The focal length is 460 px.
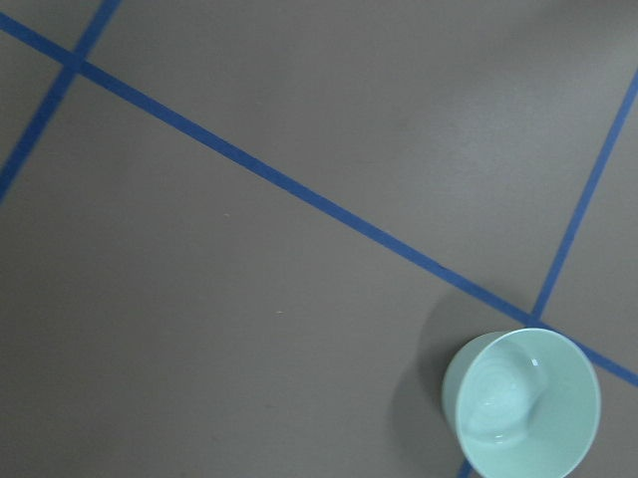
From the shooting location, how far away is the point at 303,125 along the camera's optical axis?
35.2cm

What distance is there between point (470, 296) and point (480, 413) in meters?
0.097

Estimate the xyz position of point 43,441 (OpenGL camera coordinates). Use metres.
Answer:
(-0.189, -0.138, -0.316)

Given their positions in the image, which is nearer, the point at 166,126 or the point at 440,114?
the point at 166,126

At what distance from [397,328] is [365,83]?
0.195 m

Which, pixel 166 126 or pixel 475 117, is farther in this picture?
pixel 475 117

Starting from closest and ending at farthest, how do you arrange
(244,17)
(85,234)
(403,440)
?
(85,234)
(244,17)
(403,440)

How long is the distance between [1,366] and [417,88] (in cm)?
36.4

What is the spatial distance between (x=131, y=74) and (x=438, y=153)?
0.783 ft

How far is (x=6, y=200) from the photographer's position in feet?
1.018

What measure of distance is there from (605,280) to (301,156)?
0.290 meters

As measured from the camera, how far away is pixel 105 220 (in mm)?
323

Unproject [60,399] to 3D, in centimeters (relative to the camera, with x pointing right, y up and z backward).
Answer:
(-17.9, -11.0, -31.8)

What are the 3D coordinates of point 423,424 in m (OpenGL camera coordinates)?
(0.084, -0.148, -0.373)

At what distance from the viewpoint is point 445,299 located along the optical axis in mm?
377

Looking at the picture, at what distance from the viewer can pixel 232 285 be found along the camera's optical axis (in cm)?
34.2

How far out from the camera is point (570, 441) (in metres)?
0.362

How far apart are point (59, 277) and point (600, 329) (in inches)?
17.30

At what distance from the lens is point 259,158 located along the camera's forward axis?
345 millimetres

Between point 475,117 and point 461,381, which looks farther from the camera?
point 475,117

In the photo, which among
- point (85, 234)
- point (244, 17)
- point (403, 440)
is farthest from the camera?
point (403, 440)

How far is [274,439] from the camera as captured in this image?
34.9 centimetres

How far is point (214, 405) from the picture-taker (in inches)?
13.38
